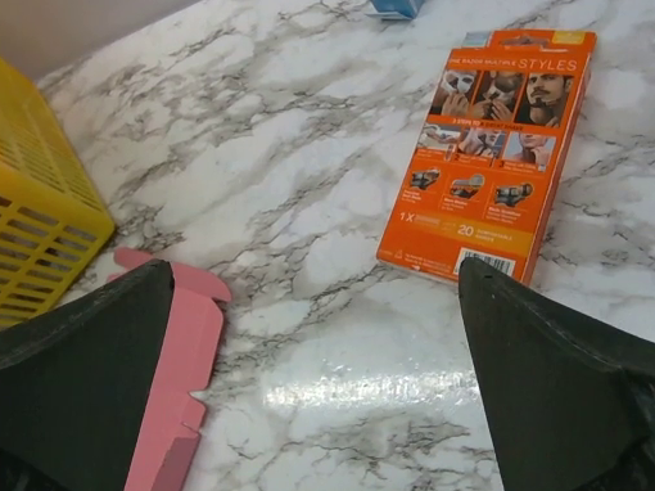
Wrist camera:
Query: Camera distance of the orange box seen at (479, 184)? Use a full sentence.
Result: Measured from the camera, the orange box seen at (479, 184) is 33.6 centimetres away.
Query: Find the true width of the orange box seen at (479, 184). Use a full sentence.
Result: The real width of the orange box seen at (479, 184) is roughly 10.1 centimetres.
